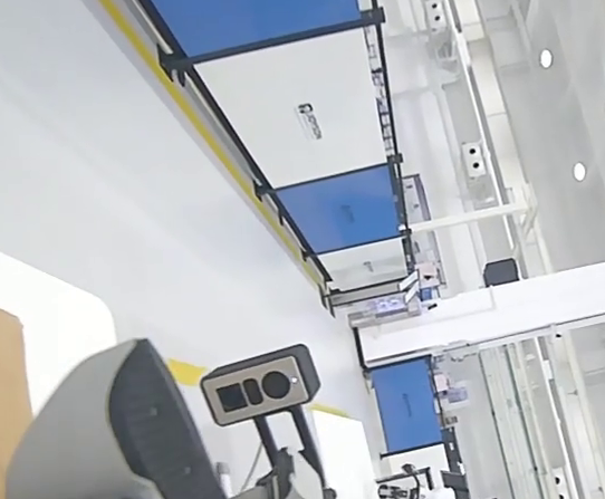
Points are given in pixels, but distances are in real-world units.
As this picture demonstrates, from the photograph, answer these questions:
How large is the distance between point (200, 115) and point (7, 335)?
3.446 metres

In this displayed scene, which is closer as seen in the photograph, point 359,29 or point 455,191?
point 359,29

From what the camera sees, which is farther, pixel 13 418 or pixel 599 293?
pixel 599 293

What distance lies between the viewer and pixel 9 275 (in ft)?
1.836

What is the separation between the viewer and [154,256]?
2512 millimetres

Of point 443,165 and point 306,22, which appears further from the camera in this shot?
point 443,165

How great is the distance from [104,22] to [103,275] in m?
1.188

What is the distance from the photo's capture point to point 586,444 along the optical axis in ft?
23.004

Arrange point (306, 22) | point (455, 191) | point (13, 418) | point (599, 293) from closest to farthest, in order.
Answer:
point (13, 418), point (306, 22), point (599, 293), point (455, 191)

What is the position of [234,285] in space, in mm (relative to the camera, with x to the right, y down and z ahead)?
(-407, 221, 3467)

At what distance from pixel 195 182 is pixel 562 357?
656.4 cm

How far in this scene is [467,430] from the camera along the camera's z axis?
7795 mm

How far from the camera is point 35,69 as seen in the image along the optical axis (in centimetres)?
202.8

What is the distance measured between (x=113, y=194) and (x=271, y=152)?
2003 mm

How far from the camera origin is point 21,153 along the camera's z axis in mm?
1831

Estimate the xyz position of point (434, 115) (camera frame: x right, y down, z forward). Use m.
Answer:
(1.951, -1.996, 8.175)

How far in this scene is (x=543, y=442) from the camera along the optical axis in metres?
7.321

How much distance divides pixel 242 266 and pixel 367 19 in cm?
163.5

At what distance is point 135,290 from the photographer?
2279mm

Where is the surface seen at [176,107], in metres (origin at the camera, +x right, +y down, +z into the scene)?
(-0.654, -0.745, 3.261)

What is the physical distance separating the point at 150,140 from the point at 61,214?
937 millimetres

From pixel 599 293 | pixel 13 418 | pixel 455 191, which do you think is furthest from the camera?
pixel 455 191

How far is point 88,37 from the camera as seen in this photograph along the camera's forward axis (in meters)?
2.457
